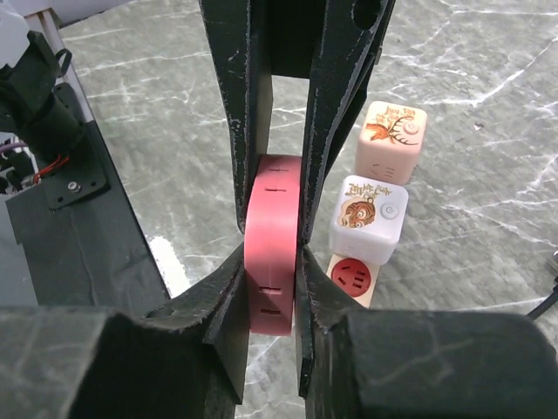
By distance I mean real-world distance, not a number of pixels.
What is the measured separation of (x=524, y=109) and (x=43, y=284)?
60.3 cm

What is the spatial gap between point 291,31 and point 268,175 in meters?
0.05

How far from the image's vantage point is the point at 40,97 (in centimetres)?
34.9

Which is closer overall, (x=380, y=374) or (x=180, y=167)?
(x=380, y=374)

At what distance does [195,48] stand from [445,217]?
1.391 ft

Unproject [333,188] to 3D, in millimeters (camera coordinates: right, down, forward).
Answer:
(55, -22, 397)

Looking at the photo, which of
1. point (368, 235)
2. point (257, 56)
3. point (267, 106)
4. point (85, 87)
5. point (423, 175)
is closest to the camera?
point (257, 56)

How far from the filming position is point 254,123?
11.9 cm

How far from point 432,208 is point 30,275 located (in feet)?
1.45

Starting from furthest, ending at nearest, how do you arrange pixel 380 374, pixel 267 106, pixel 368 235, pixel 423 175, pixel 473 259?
1. pixel 423 175
2. pixel 473 259
3. pixel 368 235
4. pixel 267 106
5. pixel 380 374

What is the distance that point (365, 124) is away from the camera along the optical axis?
324mm

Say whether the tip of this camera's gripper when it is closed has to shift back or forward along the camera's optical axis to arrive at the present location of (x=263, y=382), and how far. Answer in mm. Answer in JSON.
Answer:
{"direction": "forward", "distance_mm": 162}

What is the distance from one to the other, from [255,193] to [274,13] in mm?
61

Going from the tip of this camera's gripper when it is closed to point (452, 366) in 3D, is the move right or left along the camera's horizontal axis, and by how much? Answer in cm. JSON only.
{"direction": "right", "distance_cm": 2.0}

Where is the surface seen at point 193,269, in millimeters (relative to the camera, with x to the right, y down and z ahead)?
(-97, 65, 362)

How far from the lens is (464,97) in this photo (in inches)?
17.65

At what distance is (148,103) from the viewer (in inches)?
18.52

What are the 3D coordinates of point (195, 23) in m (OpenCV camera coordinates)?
(-0.143, -0.293, 0.541)

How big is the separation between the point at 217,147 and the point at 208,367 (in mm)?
376

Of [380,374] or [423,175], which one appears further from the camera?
[423,175]

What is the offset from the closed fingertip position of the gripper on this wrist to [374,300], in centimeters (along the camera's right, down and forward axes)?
(9.3, 7.4, 19.0)

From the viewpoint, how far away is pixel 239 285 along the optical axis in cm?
11.0

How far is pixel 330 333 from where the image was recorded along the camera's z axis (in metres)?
0.04

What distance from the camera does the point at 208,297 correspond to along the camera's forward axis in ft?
0.29

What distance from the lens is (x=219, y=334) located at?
8.2 cm

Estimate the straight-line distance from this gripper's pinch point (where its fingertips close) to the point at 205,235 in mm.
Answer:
245
